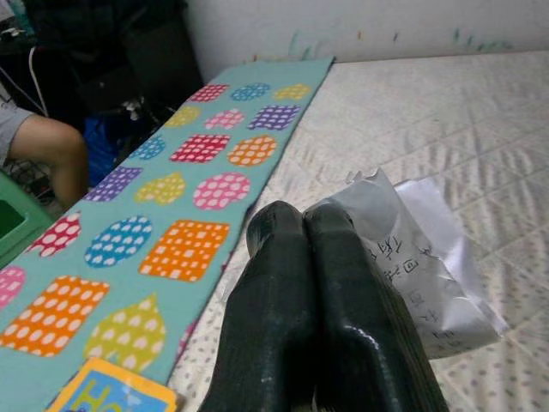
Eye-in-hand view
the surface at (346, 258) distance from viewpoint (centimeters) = 6.9
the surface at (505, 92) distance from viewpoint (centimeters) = 86.1
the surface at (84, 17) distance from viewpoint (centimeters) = 104.3
